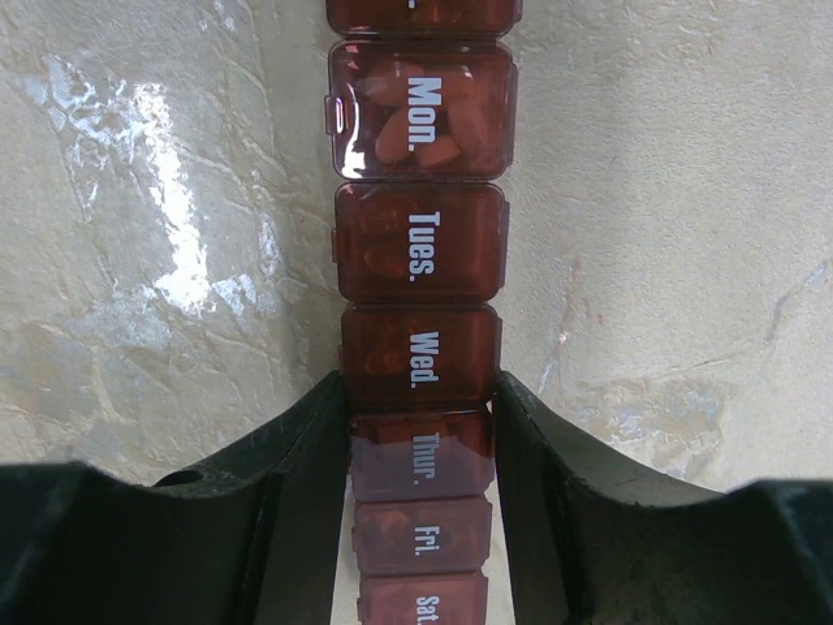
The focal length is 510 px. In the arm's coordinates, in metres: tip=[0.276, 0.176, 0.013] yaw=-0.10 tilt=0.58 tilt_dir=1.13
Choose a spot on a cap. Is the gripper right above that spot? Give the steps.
Cap: pixel (411, 357)
Going straight down, the gripper lands at: (421, 382)
Offset right in the picture ~ -0.006 m
Offset up in the picture ~ 0.017 m
Picture right, in the arm's axes = (cos(yaw), sin(yaw)) = (cos(-0.10), sin(-0.10)) = (0.995, -0.100)
Picture up, in the arm's axes = (-sin(yaw), cos(yaw)) = (0.100, 0.995)
Move = offset right * picture right + offset up * picture up = -0.006 * (0.995, -0.100) + 0.017 * (0.100, 0.995) = (-0.004, 0.018) m
Goal = tip + move = (0.276, 0.176) + (-0.004, 0.018) = (0.272, 0.194) m
Distance to move = sqrt((-0.004)**2 + 0.018**2) = 0.018 m
Lined up (within 0.02 m)? 0.018 < 0.02, so yes
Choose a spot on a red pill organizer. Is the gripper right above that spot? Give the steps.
Red pill organizer: pixel (418, 110)
Going straight down, the gripper lands at: (421, 382)
Offset right in the picture ~ -0.004 m
Offset up in the picture ~ 0.073 m
Picture right, in the arm's axes = (cos(yaw), sin(yaw)) = (cos(-0.10), sin(-0.10)) = (0.995, -0.100)
Picture up, in the arm's axes = (-sin(yaw), cos(yaw)) = (0.100, 0.995)
Move = offset right * picture right + offset up * picture up = -0.004 * (0.995, -0.100) + 0.073 * (0.100, 0.995) = (0.003, 0.073) m
Goal = tip + move = (0.276, 0.176) + (0.003, 0.073) = (0.279, 0.249) m
Distance to move = sqrt(0.003**2 + 0.073**2) = 0.073 m
Lined up (within 0.02 m)? 0.073 >= 0.02, so no
